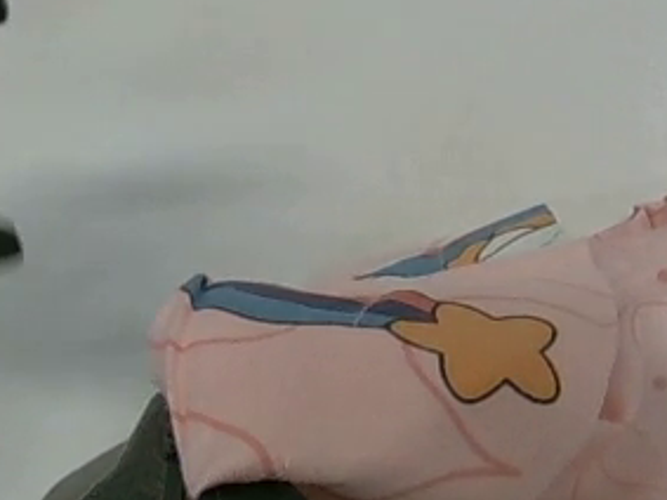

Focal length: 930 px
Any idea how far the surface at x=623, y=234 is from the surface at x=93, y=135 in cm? 26.7 centimeters
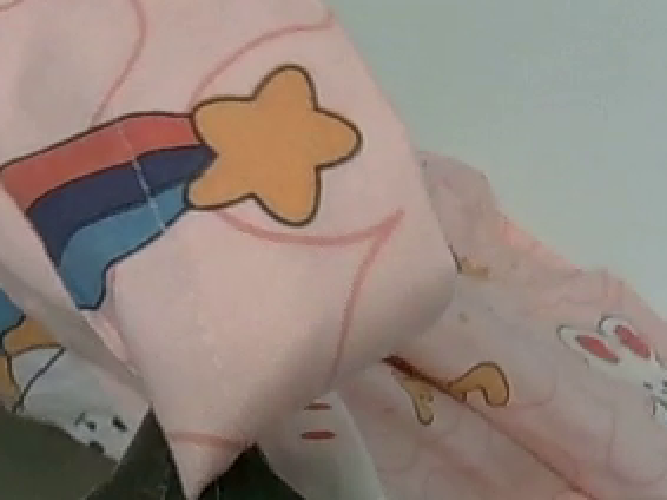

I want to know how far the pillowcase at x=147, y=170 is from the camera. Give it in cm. 12.4 centimeters
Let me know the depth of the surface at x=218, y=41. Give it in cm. 13.4 centimeters
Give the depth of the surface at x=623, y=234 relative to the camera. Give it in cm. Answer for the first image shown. 34.4 centimeters
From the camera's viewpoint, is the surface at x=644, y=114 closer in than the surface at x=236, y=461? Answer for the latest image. no
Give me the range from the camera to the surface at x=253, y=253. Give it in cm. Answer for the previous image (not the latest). 42.4 centimeters
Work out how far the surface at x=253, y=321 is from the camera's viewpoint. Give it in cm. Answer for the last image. 11.6 centimeters
